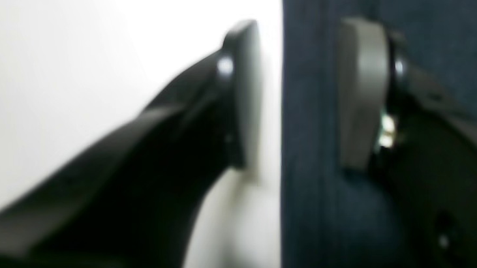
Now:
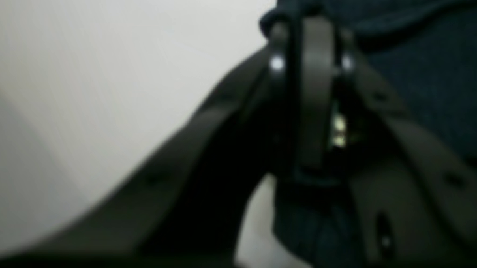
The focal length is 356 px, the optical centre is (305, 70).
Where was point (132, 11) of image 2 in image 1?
out of view
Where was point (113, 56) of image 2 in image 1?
out of view
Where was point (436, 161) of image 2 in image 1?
on the gripper
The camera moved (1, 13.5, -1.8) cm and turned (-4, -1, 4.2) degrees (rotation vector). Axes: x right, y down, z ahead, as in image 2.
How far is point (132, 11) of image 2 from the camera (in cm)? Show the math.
Match in image 1: out of view, so can't triangulate
Estimated depth ≈ 16.9 cm
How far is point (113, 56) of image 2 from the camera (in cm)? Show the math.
Match in image 1: out of view, so can't triangulate
Estimated depth ≈ 17.2 cm
